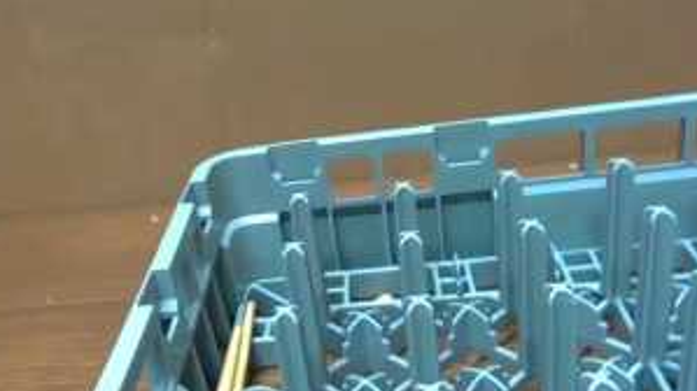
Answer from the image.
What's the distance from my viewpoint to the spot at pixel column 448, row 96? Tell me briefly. Estimated at 23.8 inches.
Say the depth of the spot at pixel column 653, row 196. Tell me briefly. Close to 16.9 inches.
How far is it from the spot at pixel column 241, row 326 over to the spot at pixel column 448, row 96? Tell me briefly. Looks like 11.3 inches.
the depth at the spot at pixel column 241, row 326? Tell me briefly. The spot at pixel column 241, row 326 sits about 15.6 inches away.
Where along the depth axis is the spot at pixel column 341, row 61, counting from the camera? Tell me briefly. That's 23.4 inches.
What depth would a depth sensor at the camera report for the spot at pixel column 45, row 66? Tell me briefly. Close to 23.6 inches.
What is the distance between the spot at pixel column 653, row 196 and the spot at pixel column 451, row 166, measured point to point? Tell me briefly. Approximately 4.3 inches.
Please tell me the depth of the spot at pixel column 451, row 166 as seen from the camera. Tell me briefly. I'd estimate 17.2 inches.
